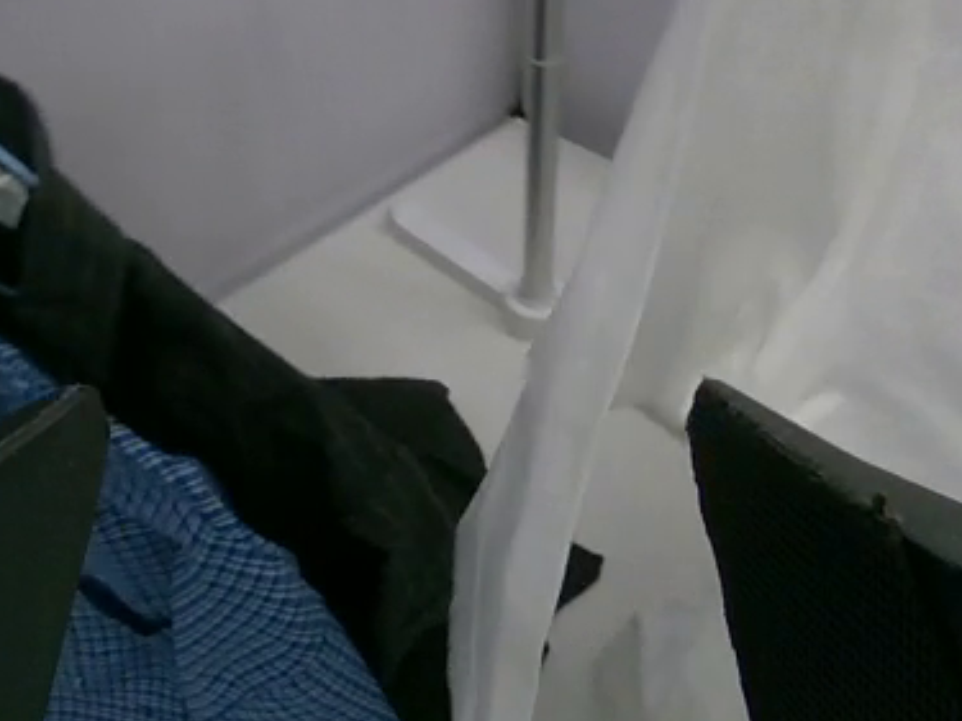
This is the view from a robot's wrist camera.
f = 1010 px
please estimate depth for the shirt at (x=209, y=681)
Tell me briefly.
Looks like 42.1 centimeters.

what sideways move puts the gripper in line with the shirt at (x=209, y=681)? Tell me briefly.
Should be 7.4 centimeters to the left.

